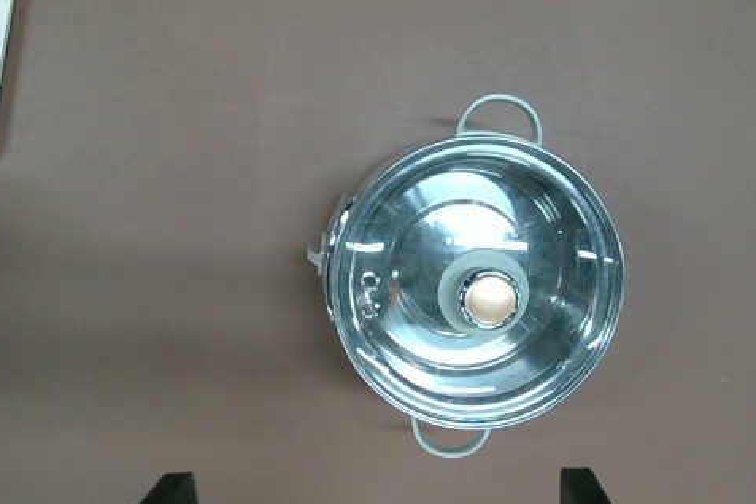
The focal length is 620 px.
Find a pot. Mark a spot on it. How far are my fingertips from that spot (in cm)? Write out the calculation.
Where the fingertips would meet: at (379, 480), depth ≈ 16.4 cm
Pot: at (475, 280), depth ≈ 45.1 cm
Forward = object depth - fingertip depth = 45.1 - 16.4 = 28.7 cm
Right of the fingertips ≈ 5.1 cm
Down from the fingertips ≈ -4.2 cm
Straight-line distance = sqrt(forward^2 + right^2 + down^2) = sqrt(28.7^2 + 5.1^2 + (-4.2)^2) = 29.5 cm
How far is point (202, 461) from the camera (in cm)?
63.7
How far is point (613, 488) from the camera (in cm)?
67.4
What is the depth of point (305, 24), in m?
0.589
